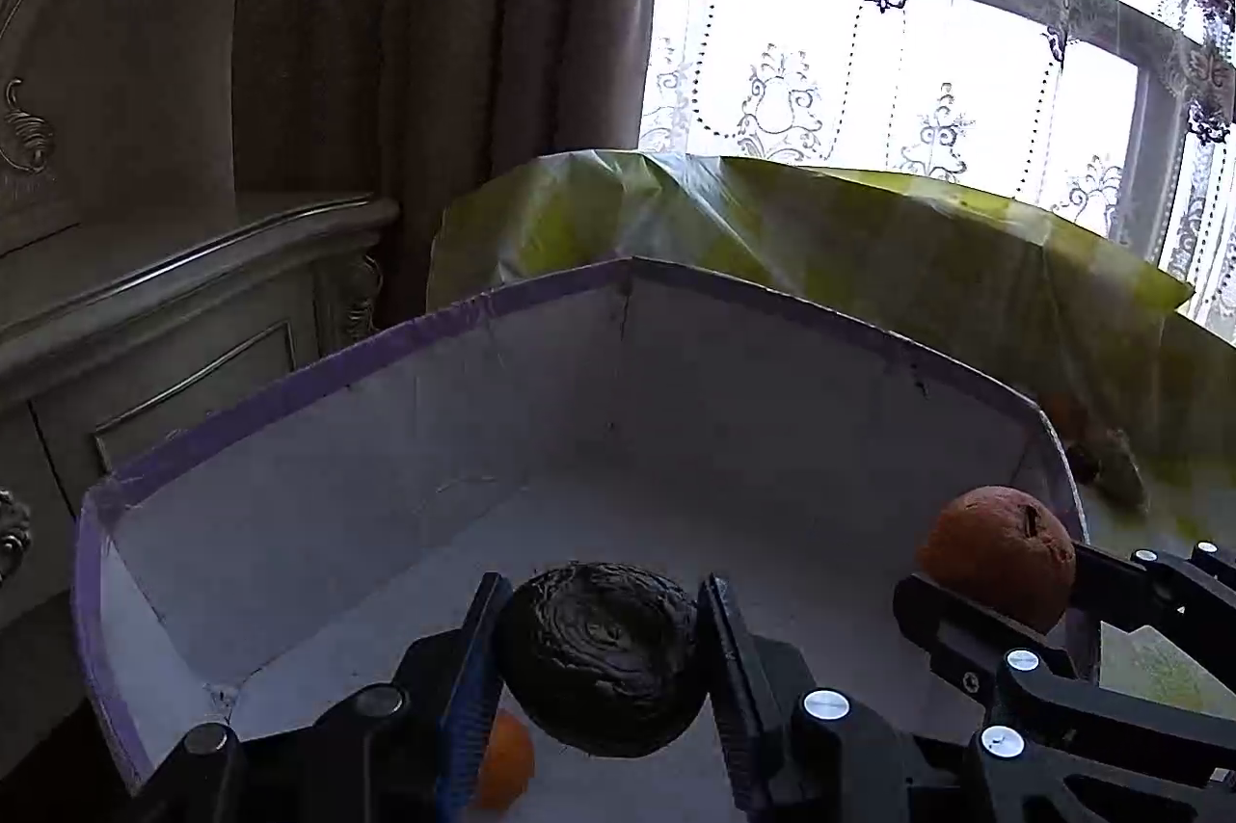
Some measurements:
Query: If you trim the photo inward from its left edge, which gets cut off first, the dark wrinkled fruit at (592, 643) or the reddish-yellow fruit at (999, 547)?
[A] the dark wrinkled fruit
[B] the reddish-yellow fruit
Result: [A]
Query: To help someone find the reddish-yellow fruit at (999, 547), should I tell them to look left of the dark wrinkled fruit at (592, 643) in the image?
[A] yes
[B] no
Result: [B]
